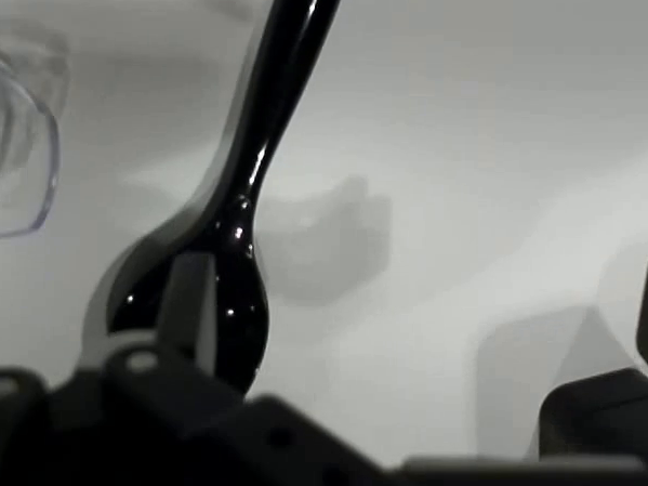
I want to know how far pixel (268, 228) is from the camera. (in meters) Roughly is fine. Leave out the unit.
0.28
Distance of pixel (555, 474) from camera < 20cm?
Yes.
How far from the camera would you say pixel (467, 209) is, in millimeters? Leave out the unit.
303
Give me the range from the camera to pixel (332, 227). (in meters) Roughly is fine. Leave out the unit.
0.29
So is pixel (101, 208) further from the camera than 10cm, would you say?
Yes.
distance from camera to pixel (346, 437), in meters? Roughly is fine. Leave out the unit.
0.32
